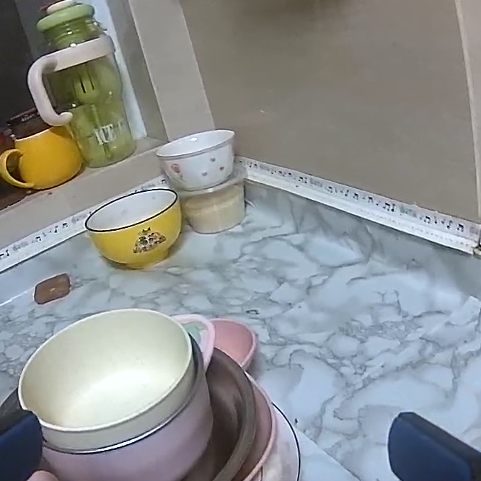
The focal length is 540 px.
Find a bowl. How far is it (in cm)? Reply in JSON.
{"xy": [134, 231], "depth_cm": 66.2}
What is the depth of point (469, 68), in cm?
37.8
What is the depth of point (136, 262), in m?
0.707
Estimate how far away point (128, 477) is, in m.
0.296
